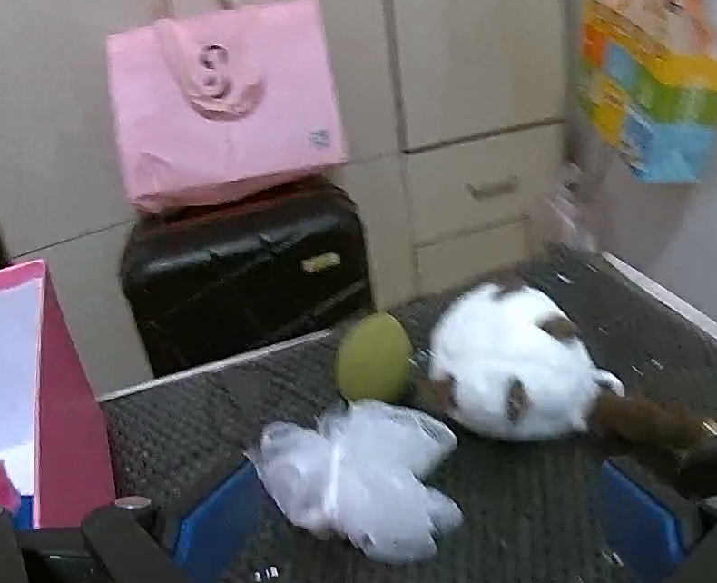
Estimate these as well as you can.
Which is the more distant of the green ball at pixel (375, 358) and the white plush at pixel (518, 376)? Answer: the green ball
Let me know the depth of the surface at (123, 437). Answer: 37.0 centimeters
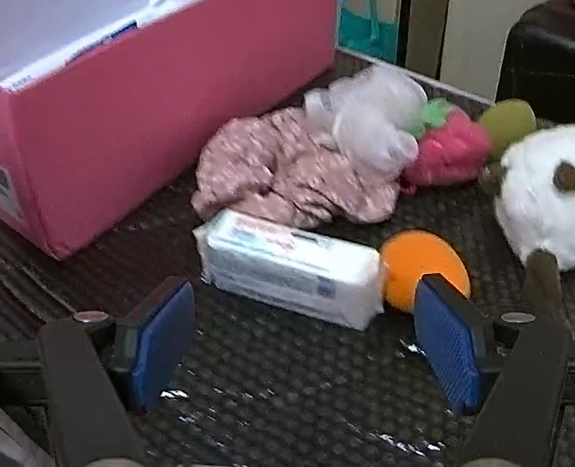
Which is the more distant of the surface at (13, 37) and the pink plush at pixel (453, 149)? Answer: the surface at (13, 37)
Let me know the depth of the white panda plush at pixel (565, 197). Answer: 30.2 centimeters
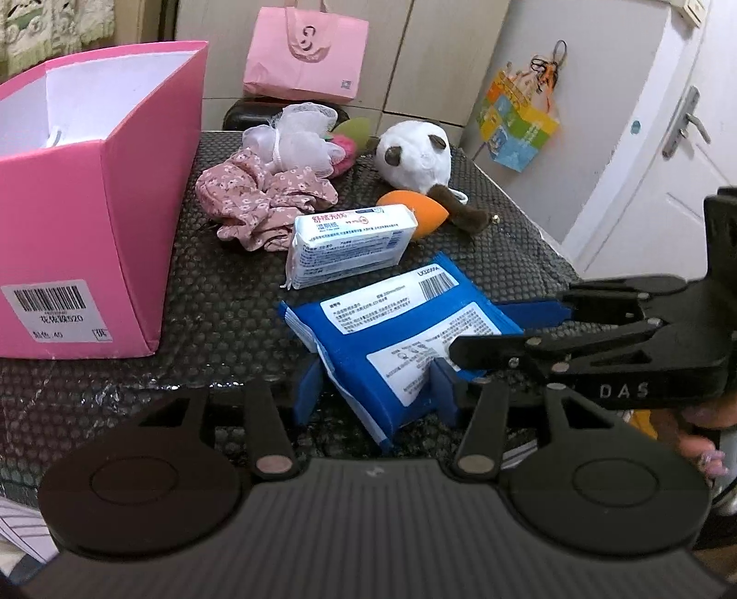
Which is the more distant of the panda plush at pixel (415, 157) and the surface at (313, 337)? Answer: the panda plush at pixel (415, 157)
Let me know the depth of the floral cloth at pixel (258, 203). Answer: 20.0 centimeters
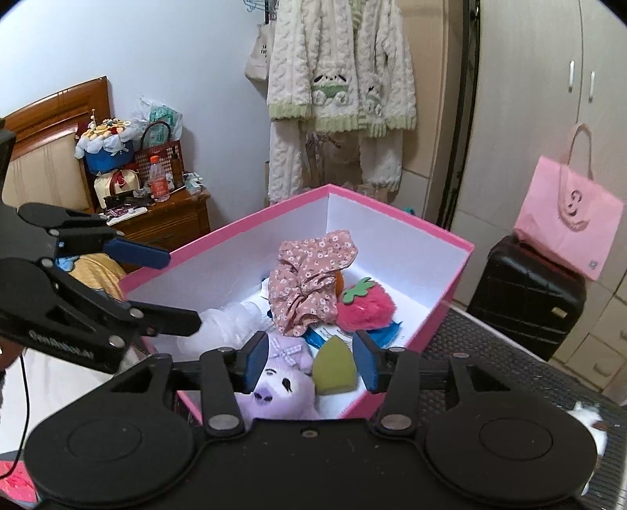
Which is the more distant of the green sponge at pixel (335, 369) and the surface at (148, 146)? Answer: the surface at (148, 146)
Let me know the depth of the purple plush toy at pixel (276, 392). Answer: 22.1 centimeters
